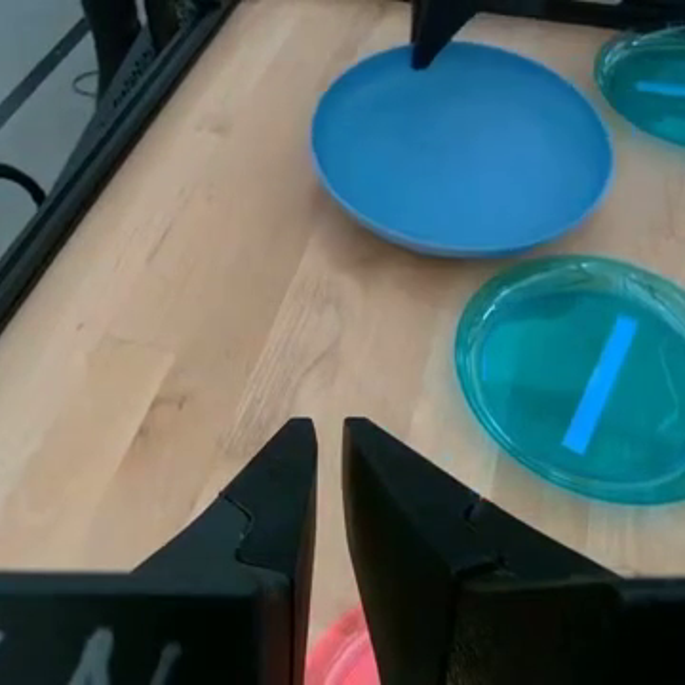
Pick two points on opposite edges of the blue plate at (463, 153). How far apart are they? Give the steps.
Actual size: about 20.3 cm
Opposite edges: (313, 149), (609, 149)
Apparent size = 609 - 313 = 296 px
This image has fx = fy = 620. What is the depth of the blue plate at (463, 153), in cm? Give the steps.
Distance = focal length * actual size / apparent size = 620 * 20.3 / 296 = 42.5 cm
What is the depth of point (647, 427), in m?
0.325
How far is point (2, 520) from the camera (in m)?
0.318
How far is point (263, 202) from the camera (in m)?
0.434
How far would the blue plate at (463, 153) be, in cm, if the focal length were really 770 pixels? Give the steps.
Distance = focal length * actual size / apparent size = 770 * 20.3 / 296 = 52.8 cm
